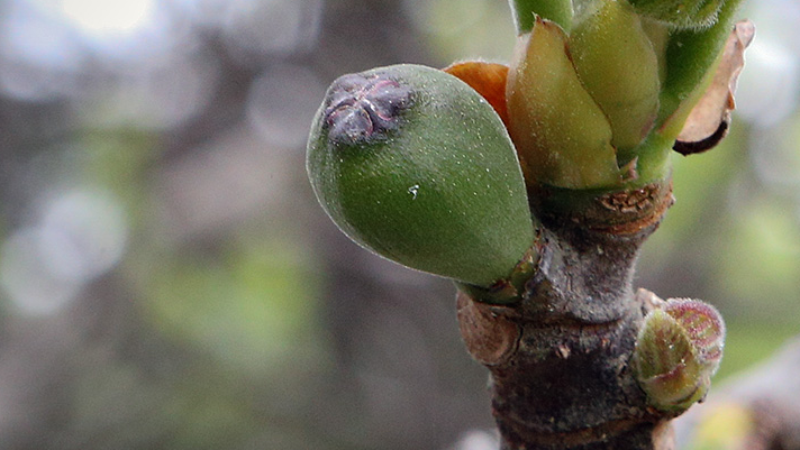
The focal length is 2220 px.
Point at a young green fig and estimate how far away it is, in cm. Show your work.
Location: (421, 174)
Edge pixels: (327, 89), (524, 267)
Size in the image = √((524 − 327)² + (267 − 89)²) = 266 px
True size ≈ 1.9 cm
Depth = focal length × true size / size in the image = 2220 × 1.9 / 266 = 15.9 cm
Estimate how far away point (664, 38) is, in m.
0.17
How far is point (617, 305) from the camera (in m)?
0.17
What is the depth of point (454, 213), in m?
0.15
